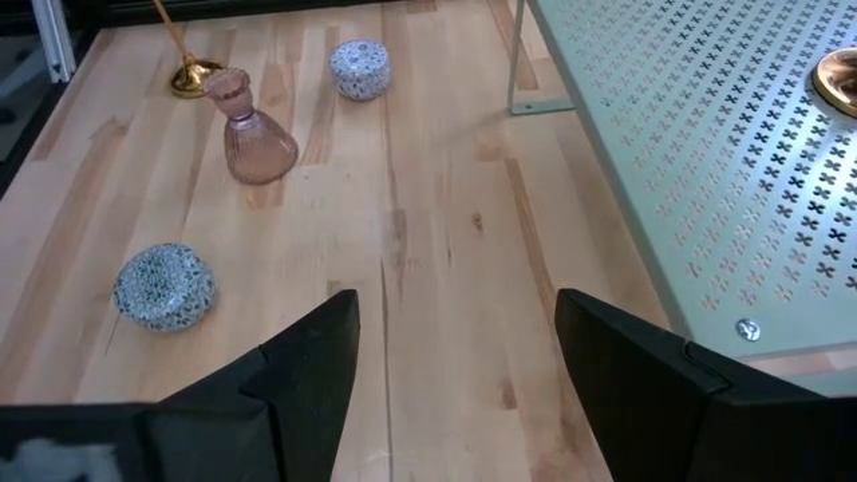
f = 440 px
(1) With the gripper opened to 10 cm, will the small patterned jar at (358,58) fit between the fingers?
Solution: Yep.
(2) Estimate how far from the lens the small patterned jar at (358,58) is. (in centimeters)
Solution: The camera is 44.4 cm from the small patterned jar at (358,58).
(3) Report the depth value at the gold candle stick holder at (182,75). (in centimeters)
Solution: 49.9 cm, roughly.
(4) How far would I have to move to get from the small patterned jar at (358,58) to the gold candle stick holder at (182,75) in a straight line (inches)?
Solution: Roughly 8.6 in in a straight line.
